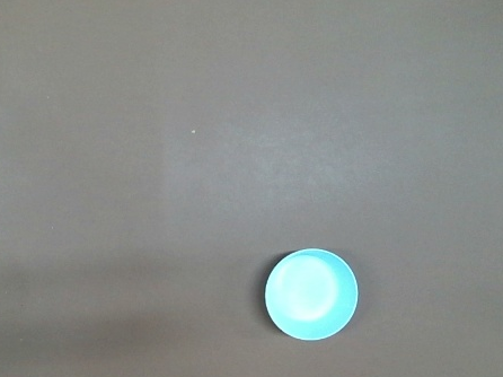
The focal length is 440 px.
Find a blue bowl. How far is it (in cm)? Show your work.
Location: (311, 288)
Edge pixels: (265, 294), (358, 294)
Size in the image = 358 - 265 = 93 px
Real size ≈ 12.0 cm
Depth = focal length × real size / size in the image = 440 × 12.0 / 93 = 56.8 cm
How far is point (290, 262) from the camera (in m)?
0.59
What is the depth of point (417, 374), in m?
0.61
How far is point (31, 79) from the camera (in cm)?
58.2
